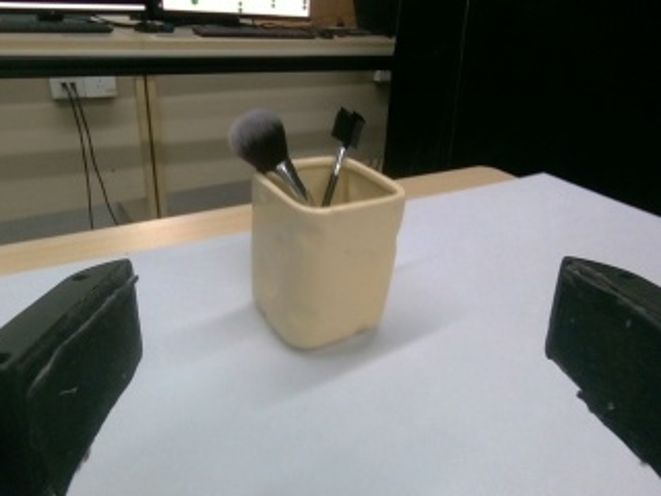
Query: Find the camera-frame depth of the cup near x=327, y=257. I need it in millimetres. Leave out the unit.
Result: 266
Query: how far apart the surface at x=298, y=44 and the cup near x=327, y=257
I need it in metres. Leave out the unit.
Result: 1.464
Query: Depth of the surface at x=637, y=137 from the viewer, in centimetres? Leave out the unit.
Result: 105.5
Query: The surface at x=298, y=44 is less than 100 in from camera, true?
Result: Yes
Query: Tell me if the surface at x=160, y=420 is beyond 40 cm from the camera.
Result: No
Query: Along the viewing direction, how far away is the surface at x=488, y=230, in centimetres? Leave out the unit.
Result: 50.4
